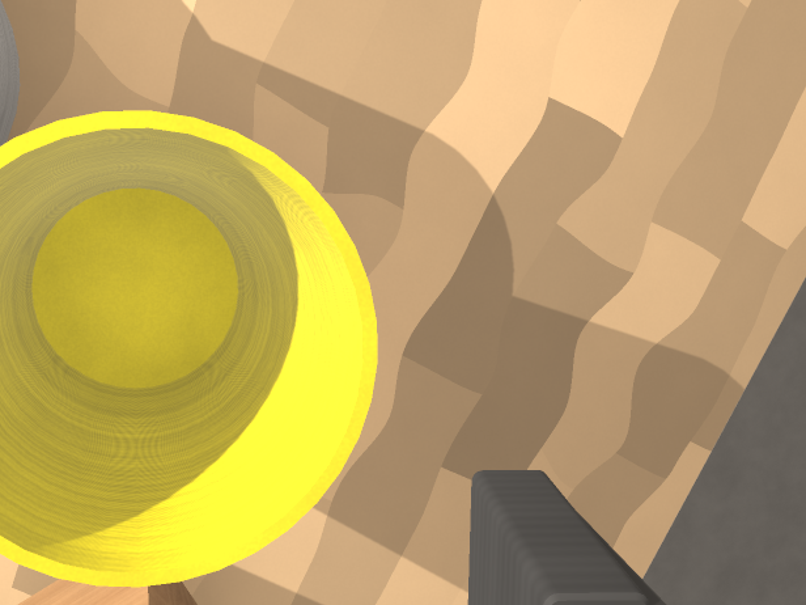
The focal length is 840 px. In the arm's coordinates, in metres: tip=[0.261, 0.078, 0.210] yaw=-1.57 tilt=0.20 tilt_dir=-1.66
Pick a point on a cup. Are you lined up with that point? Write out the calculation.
Cup: at (131, 346)
Spot straight below the gripper: (173, 345)
Offset right in the picture ~ -0.012 m
Offset up in the picture ~ 0.001 m
Picture right, in the arm's axes = (cos(yaw), sin(yaw)) = (cos(-1.57), sin(-1.57)) = (0.001, -1.000)
Picture up, in the arm's axes = (-sin(yaw), cos(yaw)) = (1.000, 0.001)
Move = offset right * picture right + offset up * picture up = -0.012 * (0.001, -1.000) + 0.001 * (1.000, 0.001) = (0.001, 0.012) m
Target = tip + move = (0.261, 0.078) + (0.001, 0.012) = (0.262, 0.090) m
Distance to move = sqrt(0.001**2 + 0.012**2) = 0.012 m
Lined up (within 0.02 m)? 0.012 < 0.02, so yes
